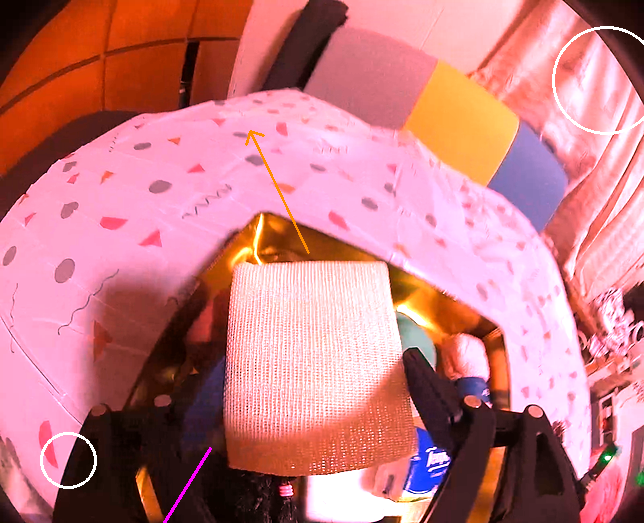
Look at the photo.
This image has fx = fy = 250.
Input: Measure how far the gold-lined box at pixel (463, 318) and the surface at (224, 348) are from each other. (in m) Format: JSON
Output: {"result_m": 0.223}
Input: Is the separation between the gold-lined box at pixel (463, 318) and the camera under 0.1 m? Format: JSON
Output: {"result": false}
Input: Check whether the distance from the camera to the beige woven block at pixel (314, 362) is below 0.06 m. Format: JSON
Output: {"result": false}
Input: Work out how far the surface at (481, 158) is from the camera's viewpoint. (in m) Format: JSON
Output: {"result_m": 0.661}
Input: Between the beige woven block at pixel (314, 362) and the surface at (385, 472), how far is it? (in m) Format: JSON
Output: {"result_m": 0.098}
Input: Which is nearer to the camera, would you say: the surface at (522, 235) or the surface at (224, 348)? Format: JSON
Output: {"result": "surface at (224, 348)"}
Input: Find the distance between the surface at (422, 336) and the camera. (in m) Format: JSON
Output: {"result_m": 0.184}
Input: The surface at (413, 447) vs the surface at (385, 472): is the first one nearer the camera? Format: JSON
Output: {"result": true}
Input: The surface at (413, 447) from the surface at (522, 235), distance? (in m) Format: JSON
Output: {"result_m": 0.747}
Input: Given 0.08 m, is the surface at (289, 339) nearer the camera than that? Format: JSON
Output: {"result": false}
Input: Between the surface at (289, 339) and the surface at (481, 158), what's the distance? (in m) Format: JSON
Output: {"result_m": 0.942}
